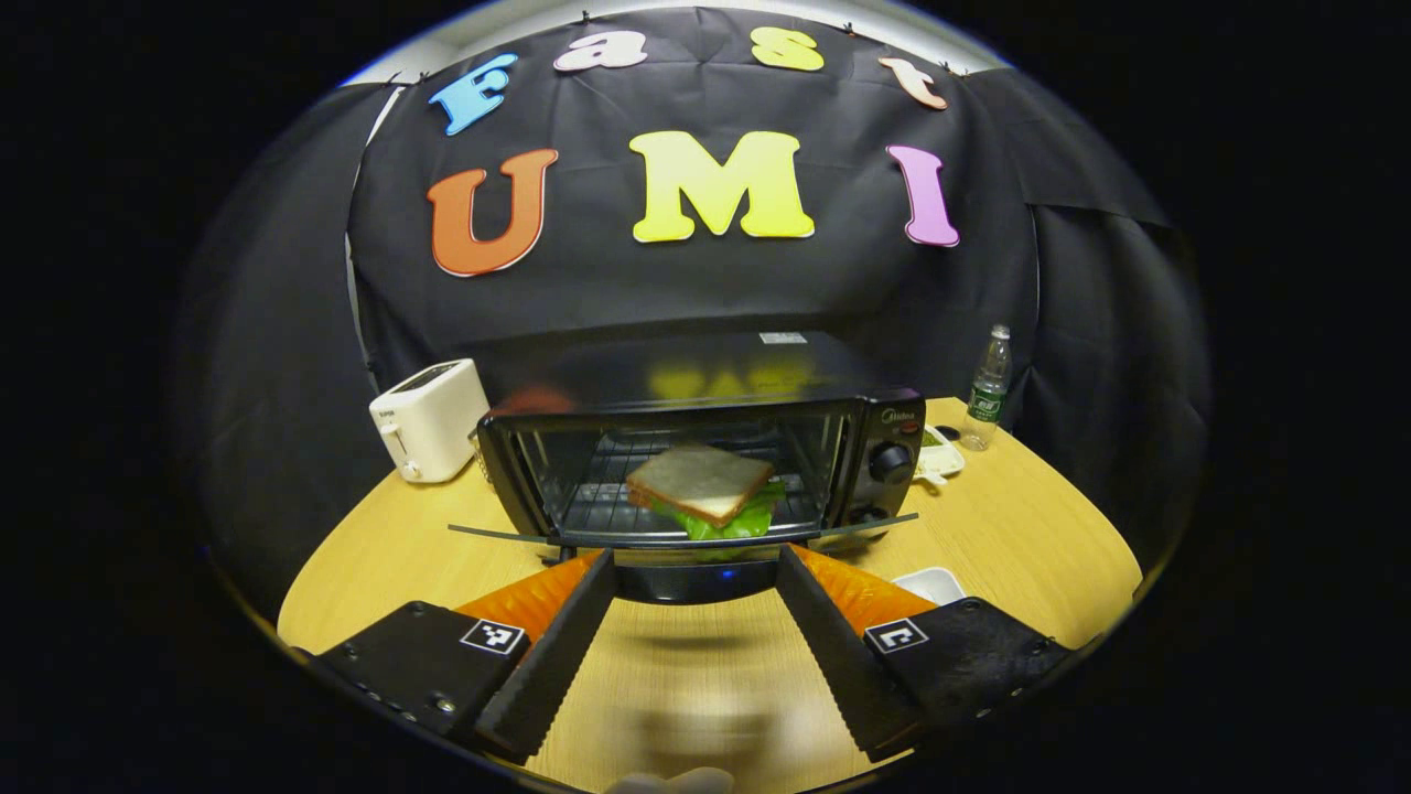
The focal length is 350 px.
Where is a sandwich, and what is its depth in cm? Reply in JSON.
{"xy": [698, 483], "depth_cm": 28.9}
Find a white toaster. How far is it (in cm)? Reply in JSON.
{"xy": [428, 411], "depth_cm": 37.0}
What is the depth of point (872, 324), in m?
0.604
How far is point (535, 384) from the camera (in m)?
0.276
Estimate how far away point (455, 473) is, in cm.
41.6
